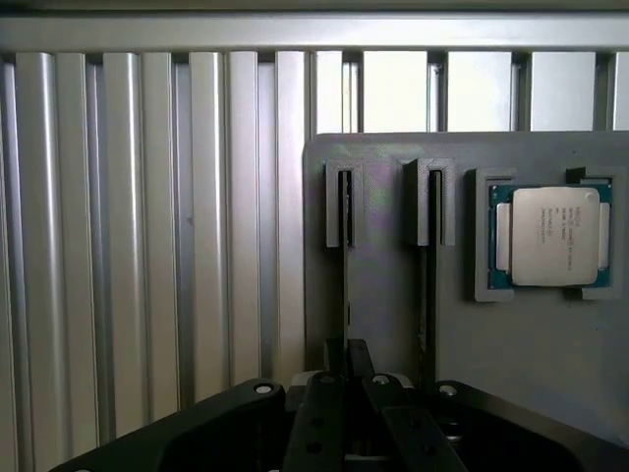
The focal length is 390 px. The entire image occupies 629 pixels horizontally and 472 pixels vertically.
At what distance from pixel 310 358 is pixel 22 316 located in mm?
141

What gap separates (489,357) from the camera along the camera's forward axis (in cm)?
17.9

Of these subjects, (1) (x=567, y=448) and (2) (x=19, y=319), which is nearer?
(1) (x=567, y=448)

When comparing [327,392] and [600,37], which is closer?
[327,392]

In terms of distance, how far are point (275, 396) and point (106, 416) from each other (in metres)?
0.14

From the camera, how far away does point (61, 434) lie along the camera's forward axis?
186 mm

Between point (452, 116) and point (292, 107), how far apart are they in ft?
0.25

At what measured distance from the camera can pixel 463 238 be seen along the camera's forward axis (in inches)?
6.90

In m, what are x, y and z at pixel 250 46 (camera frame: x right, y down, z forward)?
(-0.030, -0.090, 0.179)

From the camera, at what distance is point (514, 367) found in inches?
7.04

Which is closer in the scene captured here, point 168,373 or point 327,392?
point 327,392

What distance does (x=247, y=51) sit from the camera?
18.0 cm

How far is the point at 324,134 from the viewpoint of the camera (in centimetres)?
17.6

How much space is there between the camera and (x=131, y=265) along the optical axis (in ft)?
0.60

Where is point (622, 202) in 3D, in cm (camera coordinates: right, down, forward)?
(13.4, -1.7, 16.5)

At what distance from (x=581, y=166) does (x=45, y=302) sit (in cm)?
25.9

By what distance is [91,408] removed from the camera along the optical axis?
186mm

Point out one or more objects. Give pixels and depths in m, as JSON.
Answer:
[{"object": "grey holder plate", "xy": [531, 365], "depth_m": 0.179}, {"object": "ram", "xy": [346, 266], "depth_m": 0.168}, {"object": "processor chip", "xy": [552, 237], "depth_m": 0.163}]
